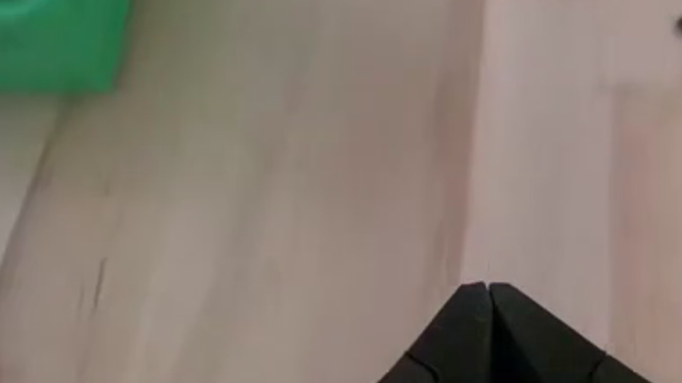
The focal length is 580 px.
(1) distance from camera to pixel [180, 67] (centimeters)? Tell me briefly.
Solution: Around 21.4 centimeters.
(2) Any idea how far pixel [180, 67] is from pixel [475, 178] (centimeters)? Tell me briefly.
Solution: Close to 10.9 centimeters.
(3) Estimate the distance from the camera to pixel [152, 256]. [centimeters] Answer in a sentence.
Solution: It's 18.9 centimeters away.
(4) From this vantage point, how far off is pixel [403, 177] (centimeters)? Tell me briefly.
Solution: Roughly 18.8 centimeters.
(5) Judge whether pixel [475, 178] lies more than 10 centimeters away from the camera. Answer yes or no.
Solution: yes
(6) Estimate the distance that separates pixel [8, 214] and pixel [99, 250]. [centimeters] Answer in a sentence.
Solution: It's about 3.3 centimeters.
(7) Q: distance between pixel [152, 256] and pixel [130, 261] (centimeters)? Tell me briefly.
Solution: Close to 0.7 centimeters.
